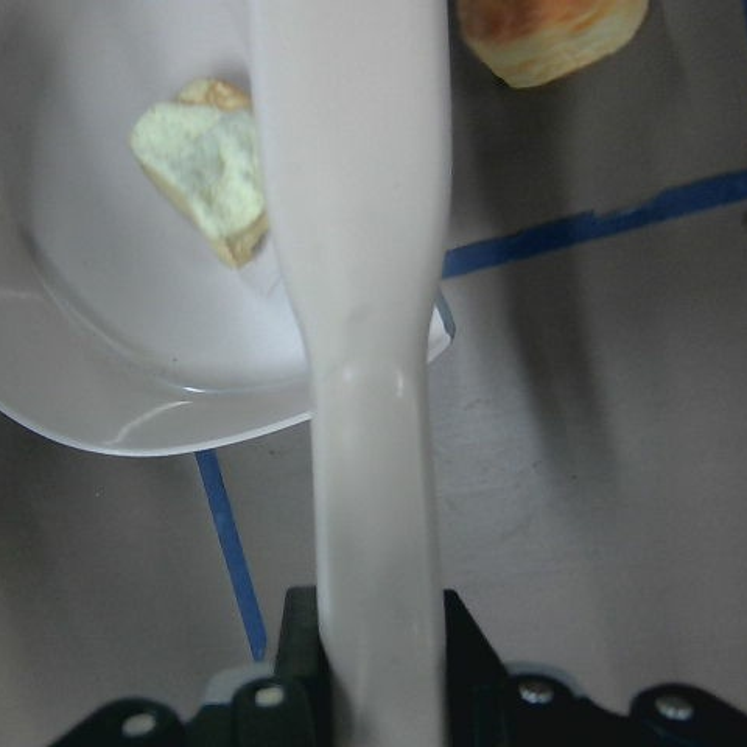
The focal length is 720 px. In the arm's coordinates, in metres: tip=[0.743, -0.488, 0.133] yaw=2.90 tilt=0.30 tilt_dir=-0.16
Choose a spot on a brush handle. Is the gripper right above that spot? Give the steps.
Brush handle: at (364, 313)
Spot straight below the gripper: (373, 634)
Error right in the image ≈ 0.004 m
Error up in the image ≈ 0.071 m
Image right, in the arm's axes = (cos(yaw), sin(yaw)) = (cos(2.90), sin(2.90)) = (-0.971, 0.239)
Image up, in the arm's axes = (-sin(yaw), cos(yaw)) = (-0.239, -0.971)
Move = error right * image right + error up * image up = 0.004 * (-0.971, 0.239) + 0.071 * (-0.239, -0.971) = (-0.021, -0.068) m
Goal = tip + move = (0.743, -0.488) + (-0.021, -0.068) = (0.722, -0.556) m
Length of the move = sqrt((-0.021)^2 + (-0.068)^2) = 0.071 m
Lined up (within 0.02 m)? 0.071 >= 0.02, so no
